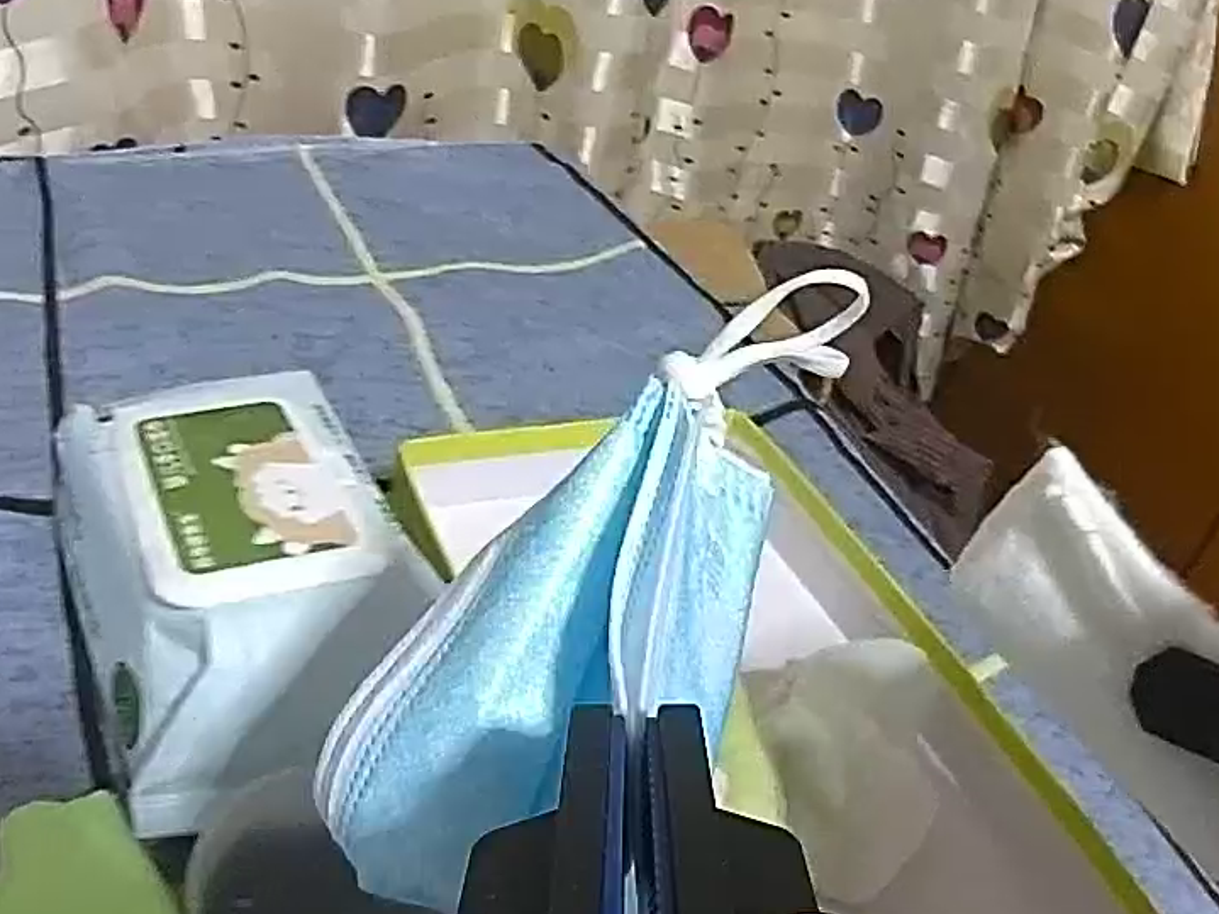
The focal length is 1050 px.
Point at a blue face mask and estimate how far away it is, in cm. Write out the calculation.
Location: (612, 592)
Edge pixels: (533, 507), (729, 694)
Apparent span = √((729 - 533)² + (694 - 507)²) = 271 px
True span ≈ 3.8 cm
Depth = focal length × true span / apparent span = 1050 × 3.8 / 271 = 14.7 cm
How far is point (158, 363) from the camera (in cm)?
41.6
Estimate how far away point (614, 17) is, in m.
0.711
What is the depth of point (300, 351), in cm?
44.9
